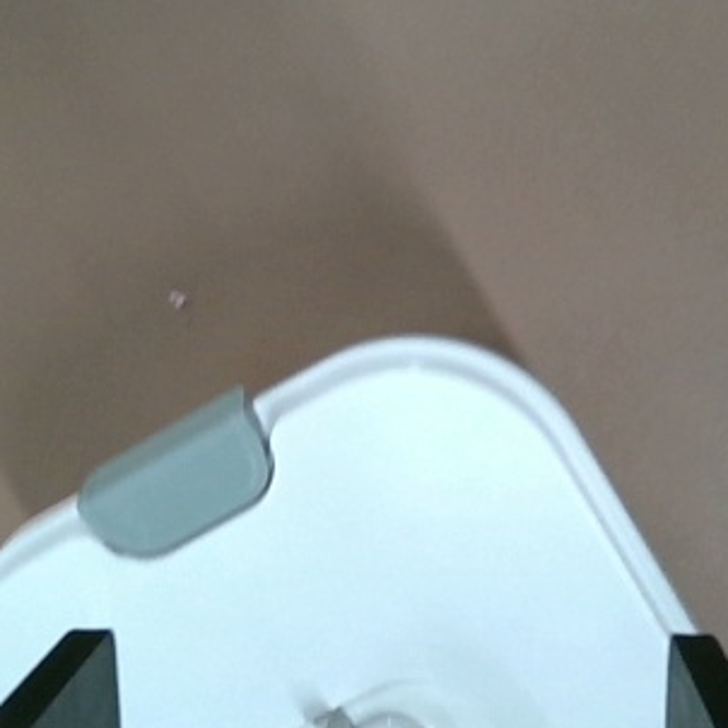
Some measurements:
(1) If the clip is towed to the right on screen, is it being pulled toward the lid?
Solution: yes
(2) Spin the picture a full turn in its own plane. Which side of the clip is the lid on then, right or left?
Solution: right
